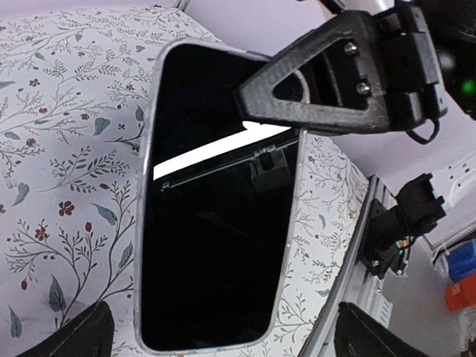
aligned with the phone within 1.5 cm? nope
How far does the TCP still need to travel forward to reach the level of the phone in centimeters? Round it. The phone lies ahead of the gripper tips, along the gripper axis, by 4 cm.
